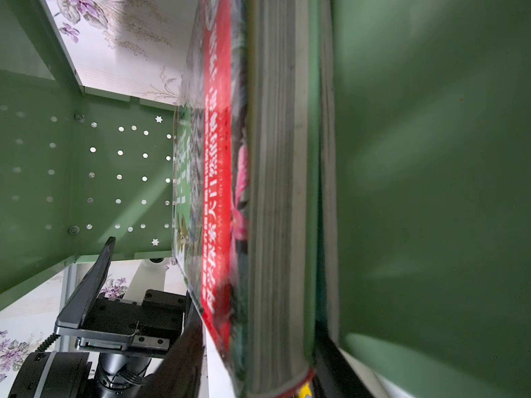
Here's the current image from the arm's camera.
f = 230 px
1. For the fingertips to meet the book at (245, 198), what sideways, vertical and forward/back shift is required? No need to be exact.
The move is 0 centimetres to the left, 6 centimetres up and 0 centimetres back.
